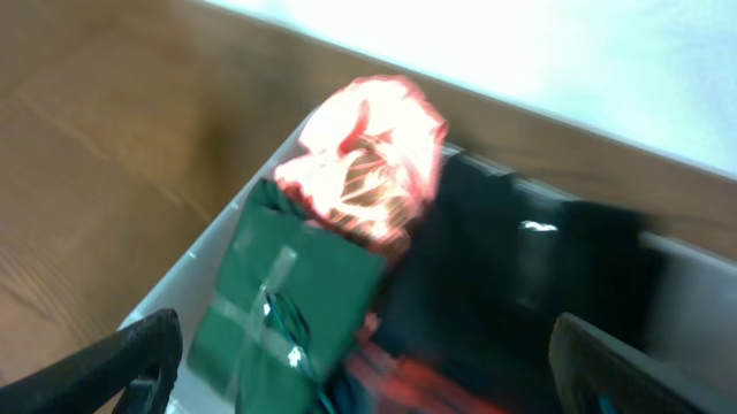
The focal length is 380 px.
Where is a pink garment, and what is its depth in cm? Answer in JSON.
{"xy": [362, 179], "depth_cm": 29.4}
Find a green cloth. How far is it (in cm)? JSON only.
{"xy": [331, 281], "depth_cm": 24.7}
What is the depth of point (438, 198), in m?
0.29
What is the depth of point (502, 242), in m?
0.26
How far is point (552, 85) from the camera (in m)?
0.45
